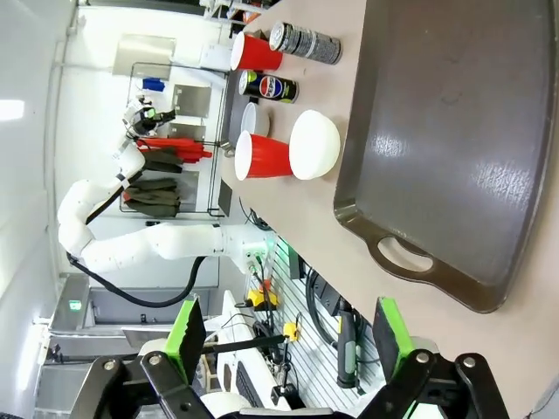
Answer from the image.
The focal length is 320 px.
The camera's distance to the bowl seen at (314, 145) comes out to 46.8 cm.
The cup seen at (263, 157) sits 59.7 cm from the camera.
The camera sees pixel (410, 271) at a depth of 31.9 cm.
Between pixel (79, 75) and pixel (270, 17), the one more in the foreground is pixel (270, 17).
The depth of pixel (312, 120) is 47.6 cm.
